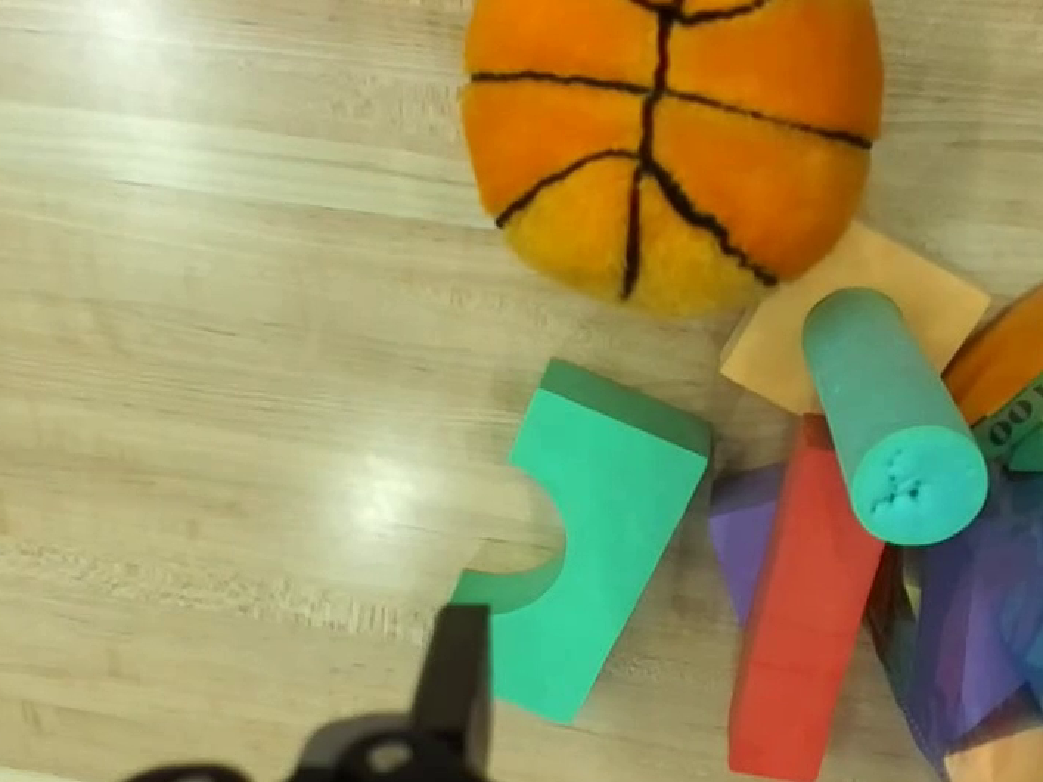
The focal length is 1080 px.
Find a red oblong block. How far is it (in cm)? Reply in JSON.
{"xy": [801, 649], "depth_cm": 42.0}
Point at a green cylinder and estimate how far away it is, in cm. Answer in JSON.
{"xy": [891, 413], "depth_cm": 31.0}
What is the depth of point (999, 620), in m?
0.37
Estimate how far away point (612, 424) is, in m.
0.43
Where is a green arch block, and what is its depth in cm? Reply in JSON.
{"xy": [596, 546], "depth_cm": 45.8}
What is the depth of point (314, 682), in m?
0.56
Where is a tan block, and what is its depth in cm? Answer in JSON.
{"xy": [788, 347], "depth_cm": 42.3}
